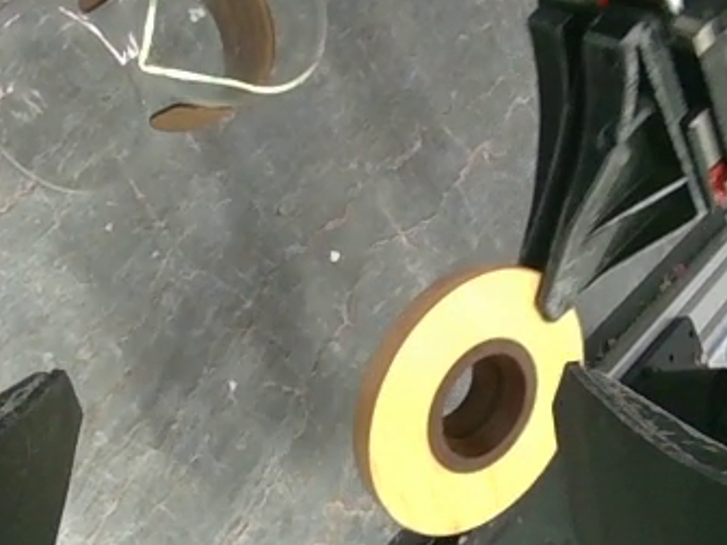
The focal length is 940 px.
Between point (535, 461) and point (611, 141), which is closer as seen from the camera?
point (611, 141)

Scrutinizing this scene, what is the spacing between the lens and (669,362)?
722mm

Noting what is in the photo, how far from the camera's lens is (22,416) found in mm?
119

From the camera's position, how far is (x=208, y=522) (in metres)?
0.431

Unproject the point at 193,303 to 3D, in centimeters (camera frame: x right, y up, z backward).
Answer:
(-8.1, -1.5, -44.2)

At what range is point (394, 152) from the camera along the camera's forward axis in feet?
1.824

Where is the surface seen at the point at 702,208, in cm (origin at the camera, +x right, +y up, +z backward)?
(14.1, 2.7, -39.6)

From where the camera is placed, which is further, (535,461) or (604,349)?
(604,349)

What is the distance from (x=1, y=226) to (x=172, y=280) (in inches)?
3.32

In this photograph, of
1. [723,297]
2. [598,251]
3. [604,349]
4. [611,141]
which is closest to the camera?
[611,141]

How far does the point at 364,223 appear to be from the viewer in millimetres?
530

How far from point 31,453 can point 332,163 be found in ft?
1.329

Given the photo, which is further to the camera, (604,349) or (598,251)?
(604,349)

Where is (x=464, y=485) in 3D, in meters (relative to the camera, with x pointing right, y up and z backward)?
(0.042, -0.090, -0.396)

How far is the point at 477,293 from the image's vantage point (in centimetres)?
37.8

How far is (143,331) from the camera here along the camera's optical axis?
420 millimetres

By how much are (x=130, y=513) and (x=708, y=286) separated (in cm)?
57.0

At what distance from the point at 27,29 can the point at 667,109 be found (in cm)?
26.9

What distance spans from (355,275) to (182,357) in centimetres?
12.3

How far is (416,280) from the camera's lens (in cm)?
55.3

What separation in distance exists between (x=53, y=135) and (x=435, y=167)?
0.253 metres

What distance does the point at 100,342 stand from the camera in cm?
40.5

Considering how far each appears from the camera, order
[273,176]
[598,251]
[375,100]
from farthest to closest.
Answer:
[375,100] → [273,176] → [598,251]
